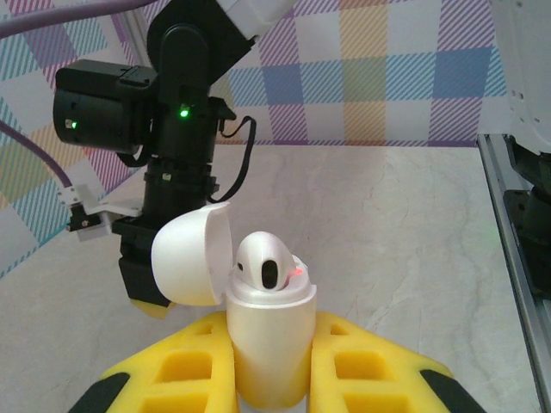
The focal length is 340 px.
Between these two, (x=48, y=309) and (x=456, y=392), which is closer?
(x=456, y=392)

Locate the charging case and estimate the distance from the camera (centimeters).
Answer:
[269,335], 6.7 centimeters

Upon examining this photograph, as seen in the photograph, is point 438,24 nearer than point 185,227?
No

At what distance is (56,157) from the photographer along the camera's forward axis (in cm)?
64.2

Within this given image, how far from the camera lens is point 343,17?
0.64m

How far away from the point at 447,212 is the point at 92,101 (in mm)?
465

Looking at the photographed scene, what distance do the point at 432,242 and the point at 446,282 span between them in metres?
0.07

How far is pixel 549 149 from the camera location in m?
0.31

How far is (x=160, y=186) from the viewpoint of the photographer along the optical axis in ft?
0.93

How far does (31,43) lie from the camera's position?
1.938 ft

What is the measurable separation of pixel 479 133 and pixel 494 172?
152mm

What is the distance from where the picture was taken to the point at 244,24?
0.759 feet

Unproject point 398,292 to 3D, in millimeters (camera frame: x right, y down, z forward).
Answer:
(147, 98, 388)

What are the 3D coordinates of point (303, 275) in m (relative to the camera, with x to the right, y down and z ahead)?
(0.007, 0.015, 0.075)

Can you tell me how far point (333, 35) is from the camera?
2.165ft

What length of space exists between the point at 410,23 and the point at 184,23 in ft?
1.74

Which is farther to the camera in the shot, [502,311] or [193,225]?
[502,311]

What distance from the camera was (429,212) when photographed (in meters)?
0.49
